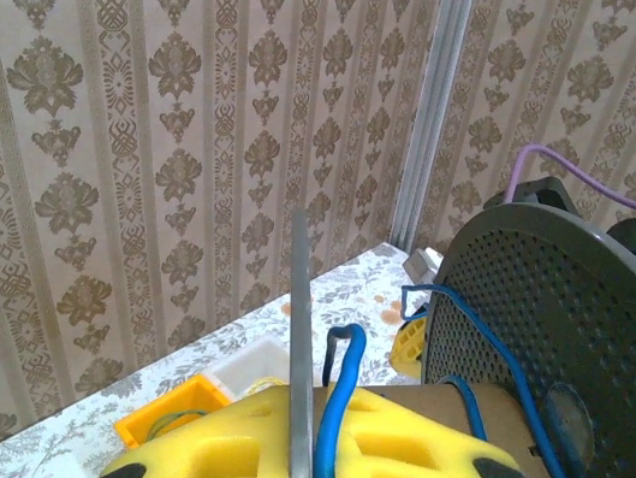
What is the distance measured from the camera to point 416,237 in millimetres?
1098

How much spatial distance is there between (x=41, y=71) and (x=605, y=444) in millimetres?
504

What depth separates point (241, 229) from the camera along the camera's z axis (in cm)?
72.8

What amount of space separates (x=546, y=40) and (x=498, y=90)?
111mm

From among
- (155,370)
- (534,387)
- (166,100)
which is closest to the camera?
(534,387)

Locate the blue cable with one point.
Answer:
(328, 429)

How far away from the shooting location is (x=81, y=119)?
0.477 metres

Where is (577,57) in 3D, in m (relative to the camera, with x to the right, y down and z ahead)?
(0.419, -0.293, 0.764)

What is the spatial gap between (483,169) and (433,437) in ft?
3.053

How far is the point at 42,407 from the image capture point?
1.939 feet

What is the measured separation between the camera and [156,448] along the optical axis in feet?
0.224

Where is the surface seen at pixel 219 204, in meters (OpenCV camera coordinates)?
(-0.142, -0.050, 0.671)

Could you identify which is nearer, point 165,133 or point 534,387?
point 534,387

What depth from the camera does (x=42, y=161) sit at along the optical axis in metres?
0.466

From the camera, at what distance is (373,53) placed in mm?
779

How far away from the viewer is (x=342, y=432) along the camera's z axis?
7.2cm

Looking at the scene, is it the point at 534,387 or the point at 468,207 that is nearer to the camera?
the point at 534,387

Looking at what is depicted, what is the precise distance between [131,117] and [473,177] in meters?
0.681
